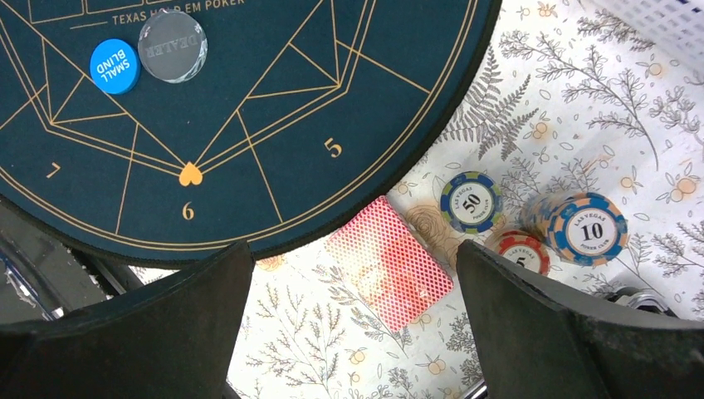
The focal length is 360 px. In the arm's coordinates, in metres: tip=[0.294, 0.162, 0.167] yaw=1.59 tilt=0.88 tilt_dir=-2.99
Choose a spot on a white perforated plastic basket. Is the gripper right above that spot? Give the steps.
White perforated plastic basket: at (668, 20)
Going straight down, the gripper lands at: (382, 225)
Offset right in the image ~ 0.207 m
Offset up in the image ~ 0.148 m
Image right, in the arm's axes = (cos(yaw), sin(yaw)) = (cos(1.59), sin(1.59)) = (-0.019, 1.000)
Image up, in the arm's axes = (-sin(yaw), cos(yaw)) = (-1.000, -0.019)
Move = offset right * image right + offset up * image up = 0.207 * (-0.019, 1.000) + 0.148 * (-1.000, -0.019) = (-0.152, 0.204) m
Target = tip + move = (0.294, 0.162) + (-0.152, 0.204) = (0.142, 0.366) m
Length of the move = sqrt((-0.152)**2 + 0.204**2) = 0.254 m
Lined up (within 0.02 m)? 0.254 >= 0.02, so no
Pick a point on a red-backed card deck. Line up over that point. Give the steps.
Red-backed card deck: at (402, 282)
Going straight down, the gripper lands at: (382, 225)
Offset right in the image ~ 0.016 m
Offset up in the image ~ -0.045 m
Image right, in the arm's axes = (cos(yaw), sin(yaw)) = (cos(1.59), sin(1.59)) = (-0.019, 1.000)
Image up, in the arm's axes = (-sin(yaw), cos(yaw)) = (-1.000, -0.019)
Move = offset right * image right + offset up * image up = 0.016 * (-0.019, 1.000) + (-0.045) * (-1.000, -0.019) = (0.045, 0.017) m
Target = tip + move = (0.294, 0.162) + (0.045, 0.017) = (0.339, 0.179) m
Length of the move = sqrt(0.045**2 + 0.017**2) = 0.048 m
Lined up already (within 0.02 m)? 0.048 >= 0.02, so no
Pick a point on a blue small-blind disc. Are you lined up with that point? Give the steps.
Blue small-blind disc: at (115, 66)
Going straight down, the gripper lands at: (382, 225)
Offset right in the image ~ -0.249 m
Offset up in the image ~ 0.147 m
Image right, in the arm's axes = (cos(yaw), sin(yaw)) = (cos(1.59), sin(1.59)) = (-0.019, 1.000)
Image up, in the arm's axes = (-sin(yaw), cos(yaw)) = (-1.000, -0.019)
Move = offset right * image right + offset up * image up = -0.249 * (-0.019, 1.000) + 0.147 * (-1.000, -0.019) = (-0.142, -0.252) m
Target = tip + move = (0.294, 0.162) + (-0.142, -0.252) = (0.152, -0.090) m
Length of the move = sqrt((-0.142)**2 + (-0.252)**2) = 0.289 m
Lined up (within 0.02 m)? 0.289 >= 0.02, so no
